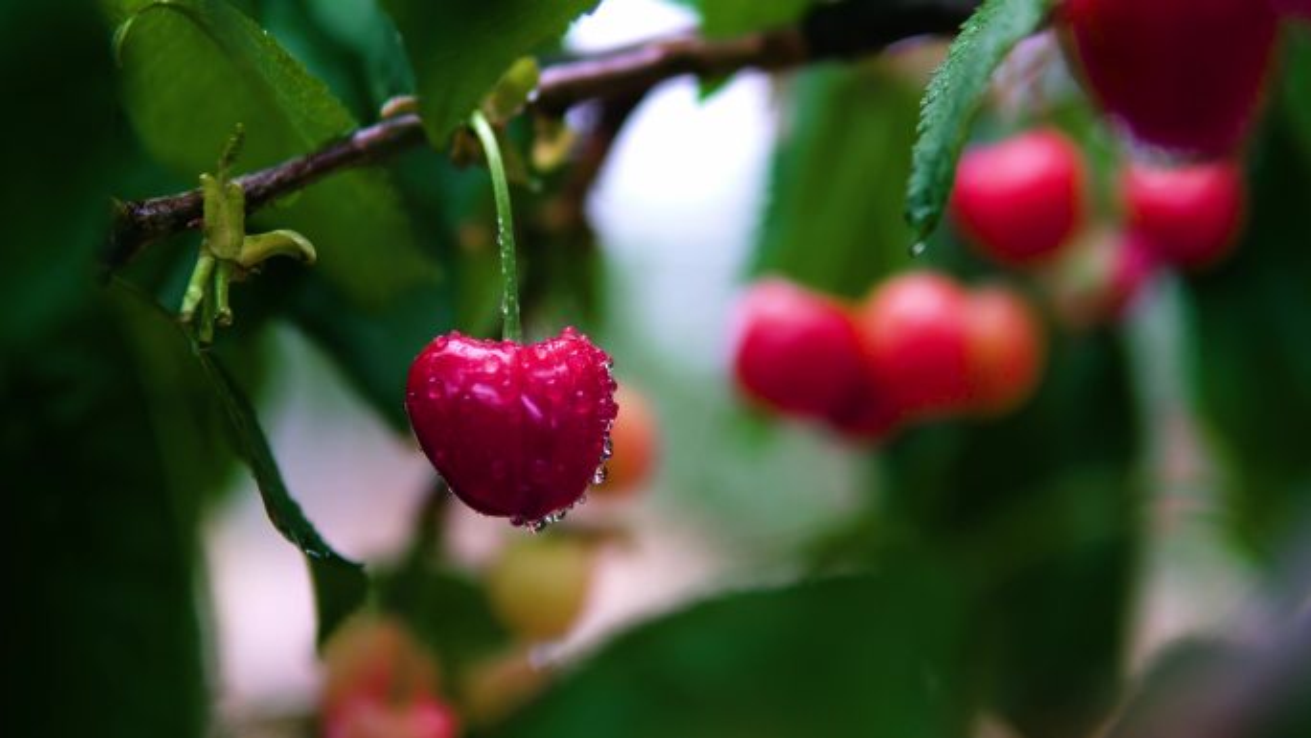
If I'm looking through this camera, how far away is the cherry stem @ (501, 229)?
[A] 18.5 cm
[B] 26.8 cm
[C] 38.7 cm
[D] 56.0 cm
[B]
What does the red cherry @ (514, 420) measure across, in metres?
0.022 m.
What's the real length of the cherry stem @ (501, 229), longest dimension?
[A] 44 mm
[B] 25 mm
[B]
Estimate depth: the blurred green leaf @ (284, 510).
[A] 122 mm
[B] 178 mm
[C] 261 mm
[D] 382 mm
[C]
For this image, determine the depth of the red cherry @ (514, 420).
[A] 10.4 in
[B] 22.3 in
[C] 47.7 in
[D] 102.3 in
[A]
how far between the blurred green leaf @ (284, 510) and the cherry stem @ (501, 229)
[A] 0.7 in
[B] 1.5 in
[B]
